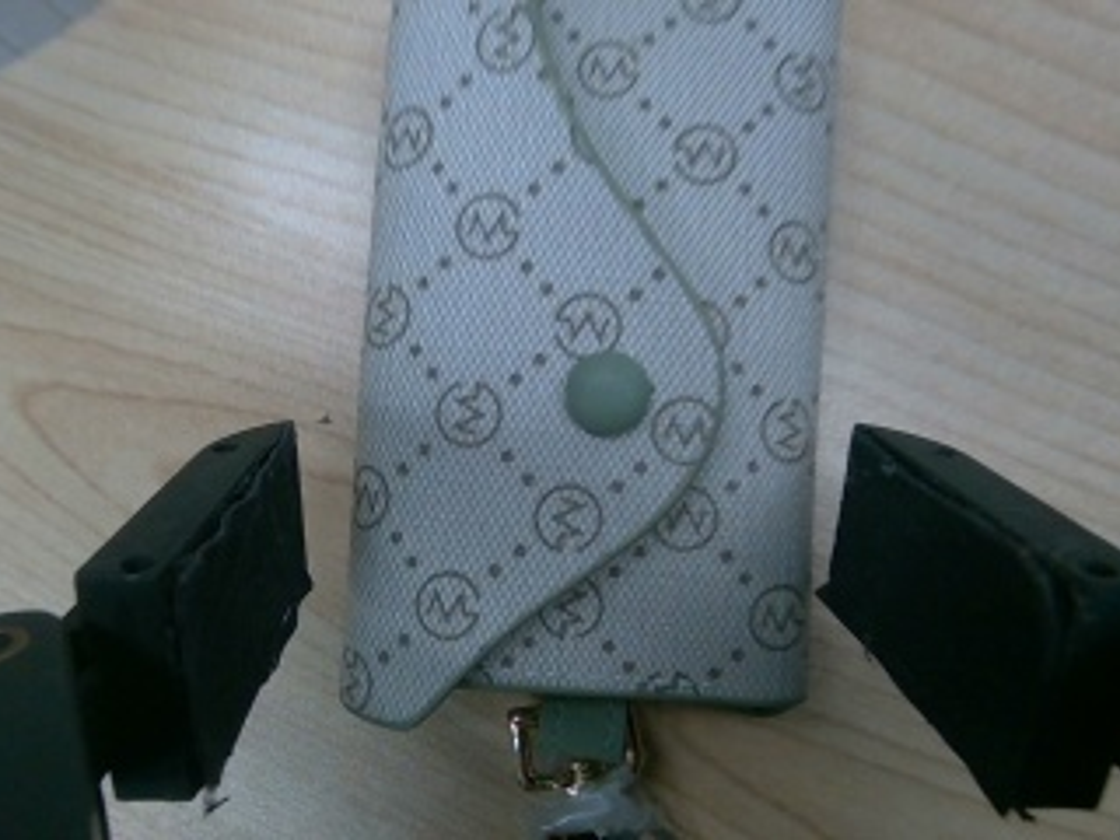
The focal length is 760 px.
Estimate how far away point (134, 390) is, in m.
0.125
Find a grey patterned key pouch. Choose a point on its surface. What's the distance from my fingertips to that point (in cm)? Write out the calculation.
Where the fingertips would meet: at (562, 463), depth ≈ 11.2 cm
Grey patterned key pouch: at (593, 316), depth ≈ 9.6 cm
Ahead = object depth − fingertip depth = 9.6 − 11.2 = -1.6 cm
Right of the fingertips ≈ 0.3 cm
Down from the fingertips ≈ -1.9 cm
Distance = √(ahead² + right² + down²) = √((-1.6)² + 0.3² + (-1.9)²) = 2.5 cm
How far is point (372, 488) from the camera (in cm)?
9.9
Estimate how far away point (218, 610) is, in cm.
7.1
